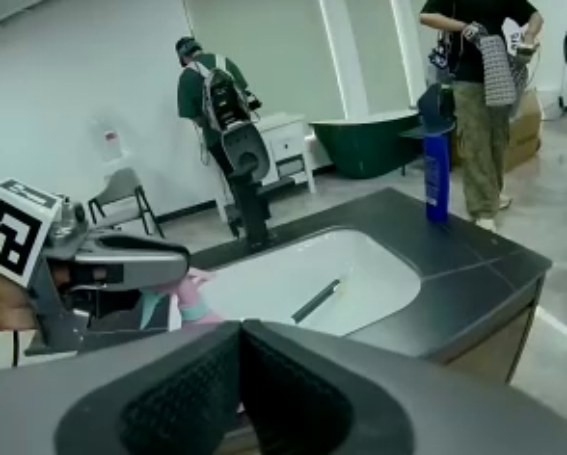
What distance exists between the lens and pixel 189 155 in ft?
10.02

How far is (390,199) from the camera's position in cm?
77.8

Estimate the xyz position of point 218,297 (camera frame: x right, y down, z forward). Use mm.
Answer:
(-138, 157, 630)

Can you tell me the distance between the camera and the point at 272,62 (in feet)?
9.93

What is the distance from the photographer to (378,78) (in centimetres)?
350.9

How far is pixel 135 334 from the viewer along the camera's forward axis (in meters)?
0.49

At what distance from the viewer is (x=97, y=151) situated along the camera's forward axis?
2.73 m

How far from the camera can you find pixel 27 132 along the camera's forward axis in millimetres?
2390

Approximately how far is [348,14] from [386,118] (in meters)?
1.47

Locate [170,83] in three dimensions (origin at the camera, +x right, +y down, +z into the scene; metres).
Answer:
(-1.190, -1.524, 2.702)

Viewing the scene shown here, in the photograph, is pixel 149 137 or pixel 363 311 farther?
pixel 149 137

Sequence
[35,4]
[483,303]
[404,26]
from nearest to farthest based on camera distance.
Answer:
[483,303], [35,4], [404,26]

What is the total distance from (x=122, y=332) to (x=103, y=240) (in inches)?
12.82

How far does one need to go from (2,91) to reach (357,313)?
394.7cm

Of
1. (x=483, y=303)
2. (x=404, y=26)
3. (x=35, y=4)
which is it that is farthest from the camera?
(x=404, y=26)

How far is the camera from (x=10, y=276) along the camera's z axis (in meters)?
0.19

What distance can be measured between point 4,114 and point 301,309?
12.449 feet

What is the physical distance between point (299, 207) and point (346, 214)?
2.14 metres

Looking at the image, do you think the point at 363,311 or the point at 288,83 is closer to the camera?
the point at 363,311

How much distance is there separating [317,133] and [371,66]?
1333 millimetres

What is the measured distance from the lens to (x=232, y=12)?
2.67 meters

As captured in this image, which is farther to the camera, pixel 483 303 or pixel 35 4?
pixel 35 4

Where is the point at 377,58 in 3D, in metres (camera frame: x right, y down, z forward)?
(1.297, -2.162, 3.399)
